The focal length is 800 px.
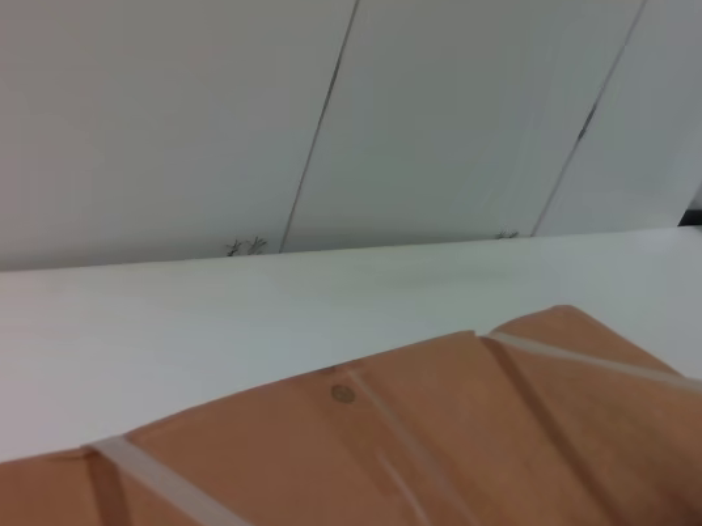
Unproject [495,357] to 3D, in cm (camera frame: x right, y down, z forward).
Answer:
(12.9, 8.5, 71.4)

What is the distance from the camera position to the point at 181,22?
63.2cm

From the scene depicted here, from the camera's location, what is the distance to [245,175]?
0.748m

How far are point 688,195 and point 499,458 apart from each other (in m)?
0.852

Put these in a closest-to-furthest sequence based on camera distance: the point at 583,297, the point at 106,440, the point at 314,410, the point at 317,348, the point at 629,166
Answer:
the point at 106,440 → the point at 314,410 → the point at 317,348 → the point at 583,297 → the point at 629,166

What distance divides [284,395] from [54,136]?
26.9 centimetres

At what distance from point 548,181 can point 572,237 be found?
12.9cm

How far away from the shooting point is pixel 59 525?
41.8 cm

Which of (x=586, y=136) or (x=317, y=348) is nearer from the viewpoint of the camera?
(x=317, y=348)

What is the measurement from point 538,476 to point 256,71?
15.92 inches

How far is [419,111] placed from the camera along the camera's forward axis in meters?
0.833

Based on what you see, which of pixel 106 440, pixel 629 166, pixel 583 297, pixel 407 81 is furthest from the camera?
pixel 629 166

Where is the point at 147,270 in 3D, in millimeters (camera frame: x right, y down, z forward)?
(-180, 6, 702)

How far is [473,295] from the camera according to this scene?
85.3 centimetres

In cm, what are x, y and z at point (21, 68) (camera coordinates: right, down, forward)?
(-23.7, -14.0, 57.5)

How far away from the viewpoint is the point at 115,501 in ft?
1.453

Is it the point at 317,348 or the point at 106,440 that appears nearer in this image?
the point at 106,440

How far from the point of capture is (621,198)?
3.796ft

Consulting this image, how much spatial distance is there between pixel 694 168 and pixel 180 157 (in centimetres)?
86.9

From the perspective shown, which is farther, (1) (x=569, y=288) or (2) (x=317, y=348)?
(1) (x=569, y=288)

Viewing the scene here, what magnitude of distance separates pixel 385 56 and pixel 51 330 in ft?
1.310

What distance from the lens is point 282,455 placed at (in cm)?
51.3

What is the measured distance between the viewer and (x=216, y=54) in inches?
26.15
